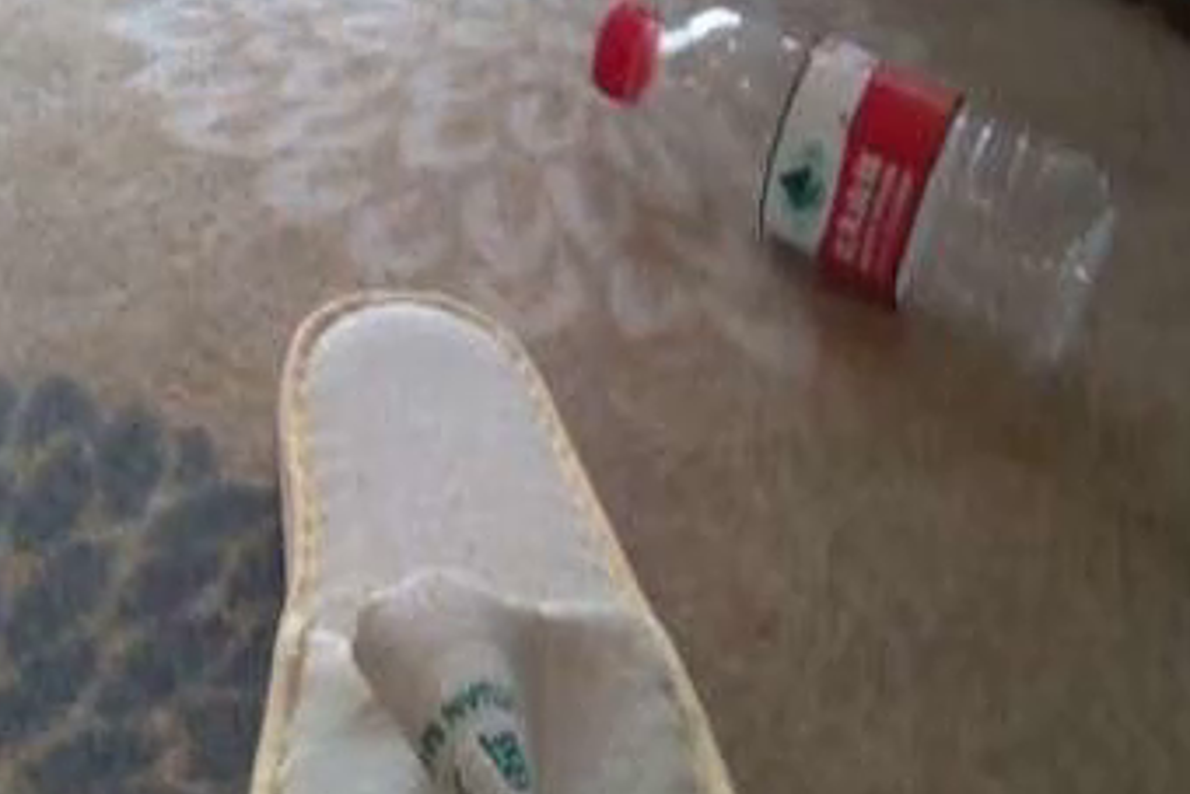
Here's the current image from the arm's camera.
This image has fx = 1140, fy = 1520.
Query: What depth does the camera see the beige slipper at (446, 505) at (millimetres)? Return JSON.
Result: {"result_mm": 300}
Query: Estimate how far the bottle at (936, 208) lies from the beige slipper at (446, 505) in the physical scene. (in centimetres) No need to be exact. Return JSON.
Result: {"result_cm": 21}
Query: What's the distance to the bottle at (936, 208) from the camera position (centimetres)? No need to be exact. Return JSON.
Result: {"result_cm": 40}
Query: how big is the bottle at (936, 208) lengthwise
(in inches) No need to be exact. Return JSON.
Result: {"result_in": 8}
